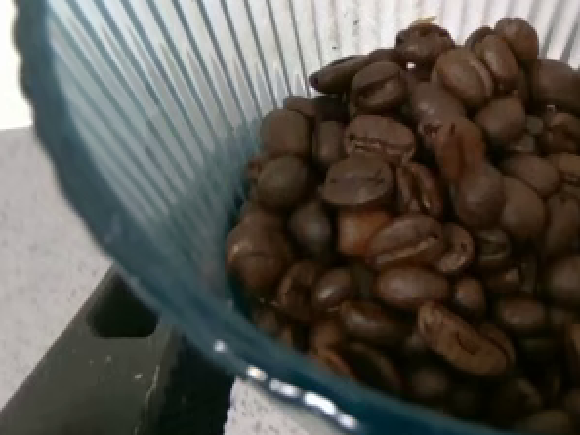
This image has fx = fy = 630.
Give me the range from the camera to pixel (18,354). 43.0 centimeters.
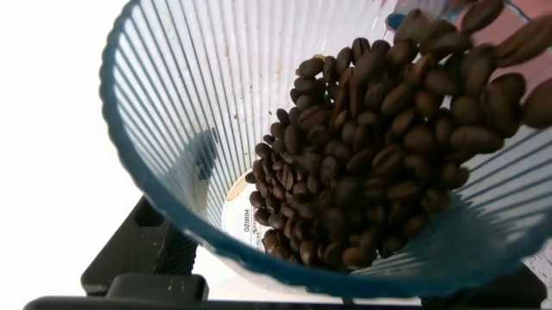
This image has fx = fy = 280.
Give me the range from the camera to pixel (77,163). 33.0 centimeters.
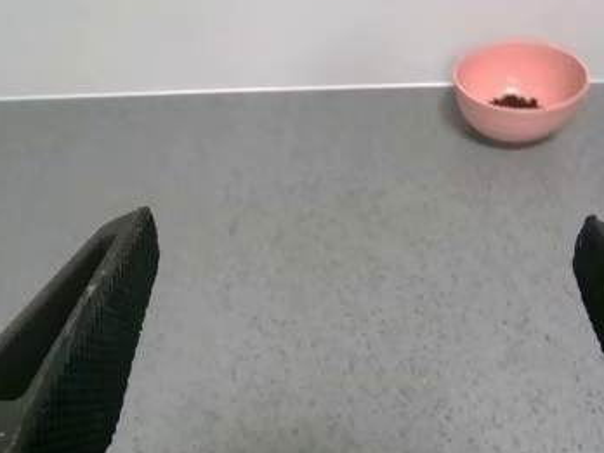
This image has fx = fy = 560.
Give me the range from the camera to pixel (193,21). 75.2 centimeters.
